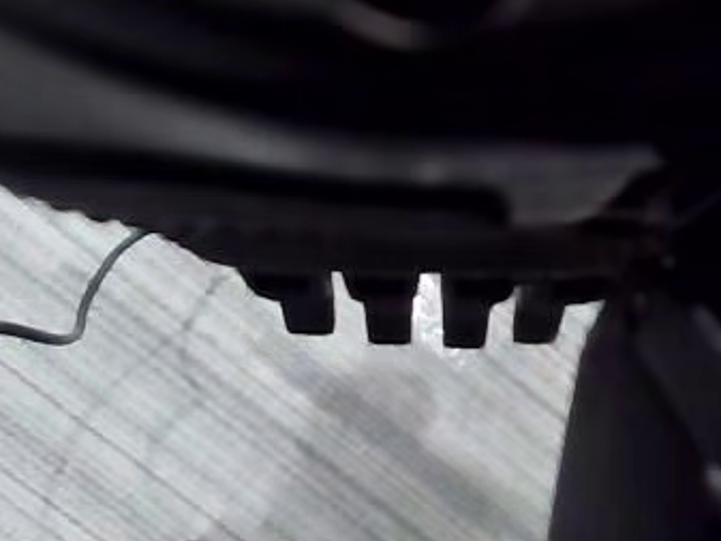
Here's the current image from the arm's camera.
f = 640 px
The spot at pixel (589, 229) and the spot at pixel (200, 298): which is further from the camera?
The spot at pixel (200, 298).
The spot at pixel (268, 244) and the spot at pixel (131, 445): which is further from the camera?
The spot at pixel (131, 445).
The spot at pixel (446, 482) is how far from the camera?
Around 616 millimetres.
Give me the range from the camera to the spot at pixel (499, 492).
Around 624 millimetres.
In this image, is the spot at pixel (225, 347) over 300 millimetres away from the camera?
Yes.
